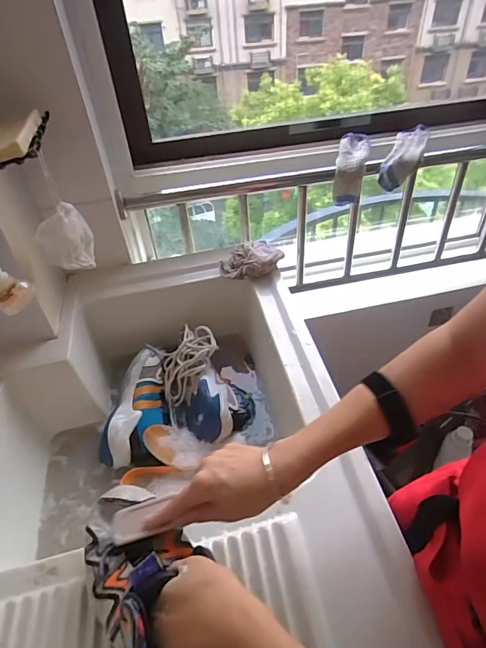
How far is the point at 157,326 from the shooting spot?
93.9cm

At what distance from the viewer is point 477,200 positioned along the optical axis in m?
1.924

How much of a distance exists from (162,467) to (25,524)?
22.1cm

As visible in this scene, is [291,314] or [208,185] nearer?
[208,185]

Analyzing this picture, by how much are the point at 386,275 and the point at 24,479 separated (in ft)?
3.325

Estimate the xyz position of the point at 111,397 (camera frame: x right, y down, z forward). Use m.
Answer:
(-0.262, 0.146, 0.859)

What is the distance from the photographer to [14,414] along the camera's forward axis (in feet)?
2.392

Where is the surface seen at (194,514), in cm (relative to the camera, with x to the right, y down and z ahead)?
(-5.0, 19.4, 43.8)

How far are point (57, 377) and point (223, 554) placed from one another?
44.5 cm

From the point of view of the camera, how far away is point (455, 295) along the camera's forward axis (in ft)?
4.127

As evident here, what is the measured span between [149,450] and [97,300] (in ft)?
1.057

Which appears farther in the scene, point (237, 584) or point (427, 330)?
point (427, 330)

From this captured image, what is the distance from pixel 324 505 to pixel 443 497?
138 millimetres

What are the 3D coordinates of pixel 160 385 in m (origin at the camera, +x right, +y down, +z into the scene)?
(-0.161, 0.119, 0.831)

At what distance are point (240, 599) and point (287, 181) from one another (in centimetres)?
83.9

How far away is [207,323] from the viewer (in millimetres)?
956

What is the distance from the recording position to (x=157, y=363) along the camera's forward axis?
33.51 inches

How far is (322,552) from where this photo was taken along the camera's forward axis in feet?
1.559

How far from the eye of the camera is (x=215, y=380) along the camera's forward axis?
0.798 metres

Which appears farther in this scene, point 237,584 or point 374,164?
point 374,164

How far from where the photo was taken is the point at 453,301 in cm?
127.2

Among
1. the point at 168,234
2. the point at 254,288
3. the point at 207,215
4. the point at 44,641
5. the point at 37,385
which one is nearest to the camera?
the point at 44,641

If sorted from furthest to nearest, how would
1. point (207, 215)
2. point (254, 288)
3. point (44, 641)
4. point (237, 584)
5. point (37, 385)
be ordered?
point (207, 215)
point (254, 288)
point (37, 385)
point (44, 641)
point (237, 584)
